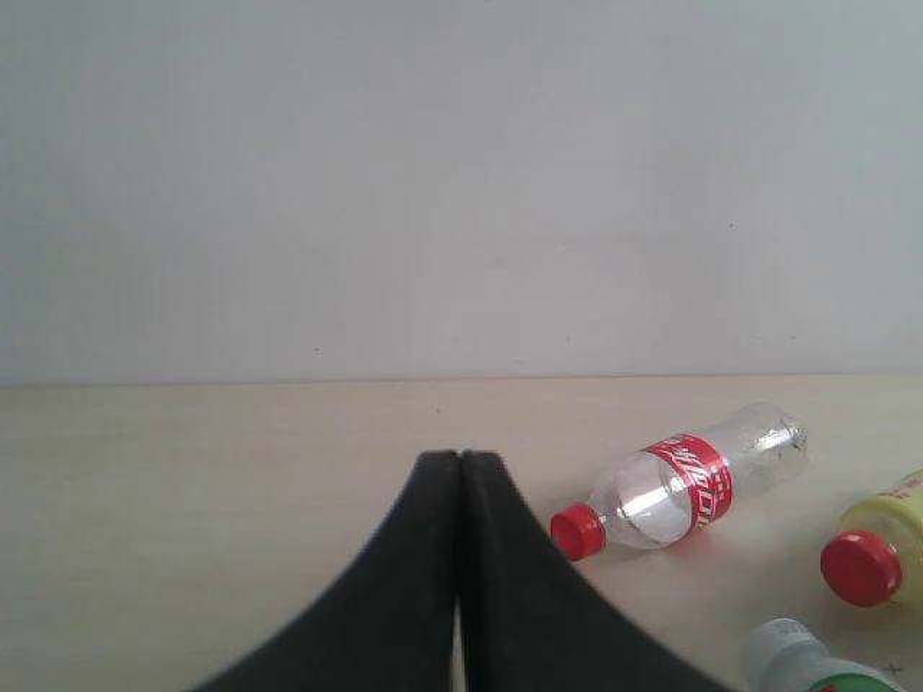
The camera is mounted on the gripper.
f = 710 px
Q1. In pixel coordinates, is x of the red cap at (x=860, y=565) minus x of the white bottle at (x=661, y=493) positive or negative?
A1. positive

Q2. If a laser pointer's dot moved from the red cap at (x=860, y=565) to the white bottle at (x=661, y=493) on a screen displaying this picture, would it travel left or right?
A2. left

